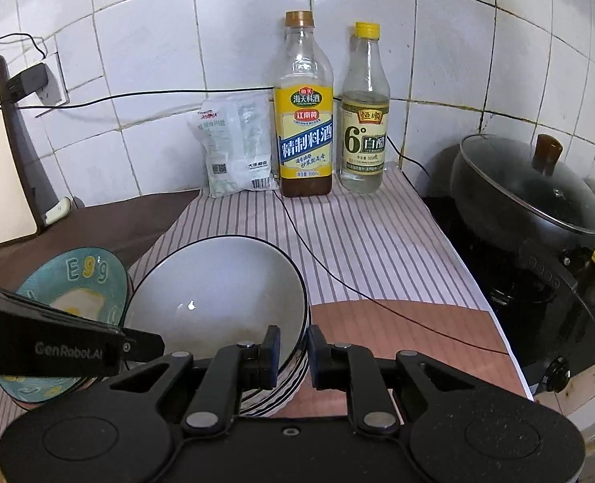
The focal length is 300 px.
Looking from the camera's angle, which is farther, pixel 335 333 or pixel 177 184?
pixel 177 184

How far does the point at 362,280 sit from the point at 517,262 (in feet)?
0.659

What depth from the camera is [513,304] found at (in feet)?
1.086

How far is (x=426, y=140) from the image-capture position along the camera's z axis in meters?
0.464

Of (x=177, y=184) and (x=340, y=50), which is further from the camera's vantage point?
(x=177, y=184)

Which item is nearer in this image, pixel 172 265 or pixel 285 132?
pixel 172 265

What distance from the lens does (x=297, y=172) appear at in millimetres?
409

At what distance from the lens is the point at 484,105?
418mm

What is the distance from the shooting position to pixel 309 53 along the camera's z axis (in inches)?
12.79

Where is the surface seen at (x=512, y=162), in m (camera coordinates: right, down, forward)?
(0.318, -0.124, 0.350)

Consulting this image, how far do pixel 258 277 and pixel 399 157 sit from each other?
39.6 centimetres

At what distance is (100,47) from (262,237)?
15.15 inches

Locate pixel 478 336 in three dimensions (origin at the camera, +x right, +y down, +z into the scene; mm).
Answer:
(183, 91, 249)

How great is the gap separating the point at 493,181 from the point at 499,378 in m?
0.209

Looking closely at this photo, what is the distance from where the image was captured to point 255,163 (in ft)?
1.371

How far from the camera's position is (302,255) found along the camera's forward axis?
344 millimetres

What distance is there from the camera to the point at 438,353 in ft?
0.790
